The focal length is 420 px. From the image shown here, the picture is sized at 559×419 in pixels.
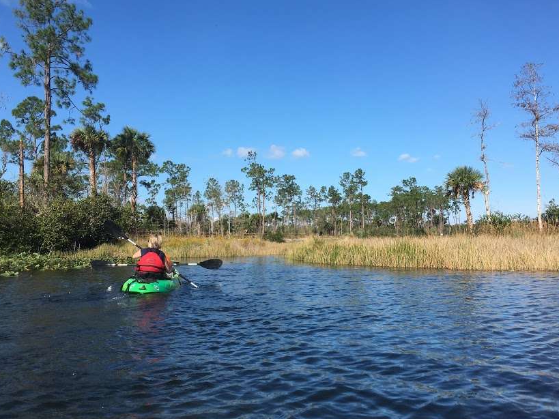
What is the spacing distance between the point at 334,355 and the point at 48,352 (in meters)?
4.18

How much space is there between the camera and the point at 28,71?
2864 centimetres

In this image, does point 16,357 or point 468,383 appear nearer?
point 468,383

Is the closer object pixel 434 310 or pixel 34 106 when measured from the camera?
pixel 434 310

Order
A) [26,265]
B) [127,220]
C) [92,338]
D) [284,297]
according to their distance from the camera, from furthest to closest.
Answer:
[127,220], [26,265], [284,297], [92,338]

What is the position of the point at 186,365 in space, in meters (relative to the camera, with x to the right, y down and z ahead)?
(-1.24, 2.10, 5.62)

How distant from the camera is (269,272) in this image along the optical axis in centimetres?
1958

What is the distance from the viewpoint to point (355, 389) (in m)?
4.74

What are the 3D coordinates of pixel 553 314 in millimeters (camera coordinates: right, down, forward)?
(5611, 2153, 8501)

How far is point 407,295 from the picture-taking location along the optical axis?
11.5 m

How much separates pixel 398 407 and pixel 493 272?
14.4m

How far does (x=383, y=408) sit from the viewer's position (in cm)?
421

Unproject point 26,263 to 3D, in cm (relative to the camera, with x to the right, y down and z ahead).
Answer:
(-1166, 252, 1951)

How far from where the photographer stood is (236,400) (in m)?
4.45

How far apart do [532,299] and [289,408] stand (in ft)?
28.4

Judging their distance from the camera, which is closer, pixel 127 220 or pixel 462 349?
pixel 462 349

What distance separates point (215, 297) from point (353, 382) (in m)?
7.37

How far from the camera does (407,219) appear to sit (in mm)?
68597

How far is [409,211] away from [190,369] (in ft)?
216

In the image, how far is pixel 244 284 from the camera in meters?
15.1

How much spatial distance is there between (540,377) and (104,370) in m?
5.43

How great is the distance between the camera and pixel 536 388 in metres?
4.66

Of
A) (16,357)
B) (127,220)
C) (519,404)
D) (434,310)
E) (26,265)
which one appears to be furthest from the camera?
(127,220)
